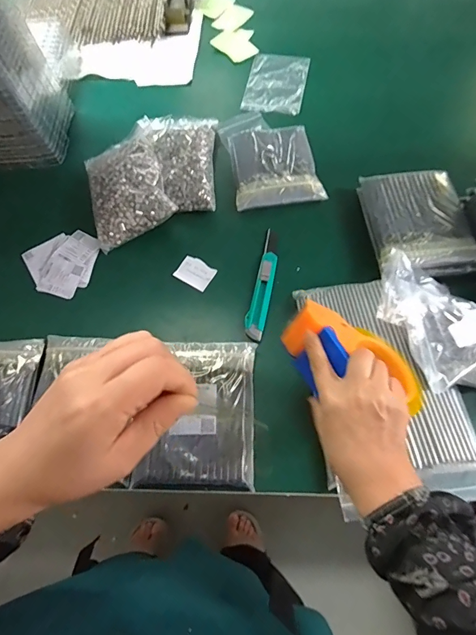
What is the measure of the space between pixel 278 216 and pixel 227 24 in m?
0.58

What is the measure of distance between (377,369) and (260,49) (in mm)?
859

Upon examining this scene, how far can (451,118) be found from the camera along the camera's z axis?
3.218 ft

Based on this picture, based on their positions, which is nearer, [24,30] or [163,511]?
[24,30]

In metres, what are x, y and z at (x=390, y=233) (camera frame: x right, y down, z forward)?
(0.230, -0.127, 0.577)

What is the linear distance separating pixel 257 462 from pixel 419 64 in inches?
42.95

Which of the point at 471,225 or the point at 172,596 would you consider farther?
the point at 471,225

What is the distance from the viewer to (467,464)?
1.504 ft

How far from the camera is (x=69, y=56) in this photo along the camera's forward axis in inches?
33.94

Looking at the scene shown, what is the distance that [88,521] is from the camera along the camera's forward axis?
3.740ft

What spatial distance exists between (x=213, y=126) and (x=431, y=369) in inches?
23.09

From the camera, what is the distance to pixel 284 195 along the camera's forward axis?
65.4 centimetres

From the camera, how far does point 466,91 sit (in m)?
1.00

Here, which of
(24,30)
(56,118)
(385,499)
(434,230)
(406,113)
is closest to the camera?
(385,499)

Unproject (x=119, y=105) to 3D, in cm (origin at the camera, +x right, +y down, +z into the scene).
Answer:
(-26.3, -47.0, 83.8)

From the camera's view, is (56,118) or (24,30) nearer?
(24,30)

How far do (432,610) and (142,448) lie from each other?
212mm

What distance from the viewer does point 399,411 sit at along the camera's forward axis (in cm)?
32.5

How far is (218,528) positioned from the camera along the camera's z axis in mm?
1127

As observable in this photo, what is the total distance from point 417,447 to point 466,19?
1.19 m

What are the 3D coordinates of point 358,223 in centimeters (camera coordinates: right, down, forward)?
(20.4, -15.9, 64.6)

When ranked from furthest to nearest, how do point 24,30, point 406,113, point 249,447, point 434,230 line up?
point 406,113, point 24,30, point 434,230, point 249,447

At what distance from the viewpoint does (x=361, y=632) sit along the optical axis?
84.8 cm
